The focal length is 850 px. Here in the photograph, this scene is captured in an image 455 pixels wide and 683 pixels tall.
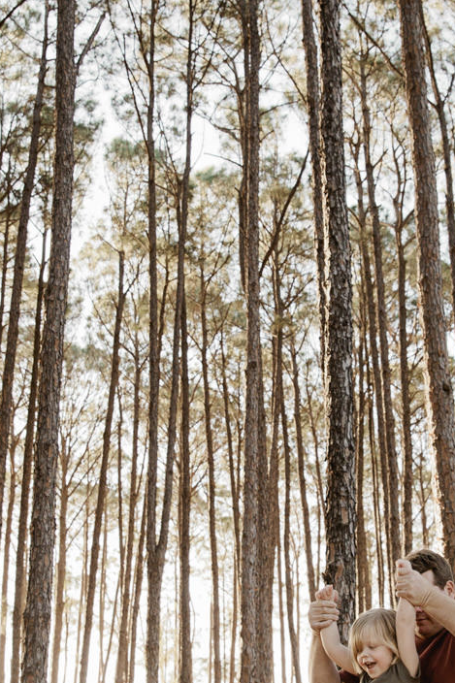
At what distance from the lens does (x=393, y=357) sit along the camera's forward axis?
17126mm

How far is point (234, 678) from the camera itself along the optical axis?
650 inches

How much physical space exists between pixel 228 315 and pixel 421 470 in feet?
17.3

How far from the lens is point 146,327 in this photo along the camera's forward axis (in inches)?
625

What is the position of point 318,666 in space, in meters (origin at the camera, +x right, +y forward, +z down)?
(0.29, 2.65, 1.06)

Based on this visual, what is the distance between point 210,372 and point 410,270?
416 centimetres

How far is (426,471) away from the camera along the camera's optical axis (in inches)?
678

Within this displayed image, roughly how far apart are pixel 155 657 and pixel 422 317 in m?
5.44

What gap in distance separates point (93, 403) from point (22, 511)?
702 cm

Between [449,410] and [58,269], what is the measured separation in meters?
3.02

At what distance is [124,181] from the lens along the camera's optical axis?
14609 millimetres

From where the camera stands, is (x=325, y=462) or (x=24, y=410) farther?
(x=24, y=410)

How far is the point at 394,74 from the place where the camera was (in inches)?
537

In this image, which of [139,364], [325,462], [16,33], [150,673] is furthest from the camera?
[139,364]

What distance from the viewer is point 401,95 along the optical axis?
552 inches

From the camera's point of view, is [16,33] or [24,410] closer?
[16,33]

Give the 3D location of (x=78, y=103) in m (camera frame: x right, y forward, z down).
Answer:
(-2.11, 13.24, -3.35)

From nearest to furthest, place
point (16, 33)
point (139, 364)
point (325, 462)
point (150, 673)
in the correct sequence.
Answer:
point (325, 462) < point (150, 673) < point (16, 33) < point (139, 364)

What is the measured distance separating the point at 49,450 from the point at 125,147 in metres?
9.01

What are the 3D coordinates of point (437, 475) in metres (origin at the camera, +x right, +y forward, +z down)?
(1.50, 5.94, 0.96)

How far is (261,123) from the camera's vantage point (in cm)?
1396

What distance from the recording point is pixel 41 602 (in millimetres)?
5659

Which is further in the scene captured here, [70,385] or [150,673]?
[70,385]
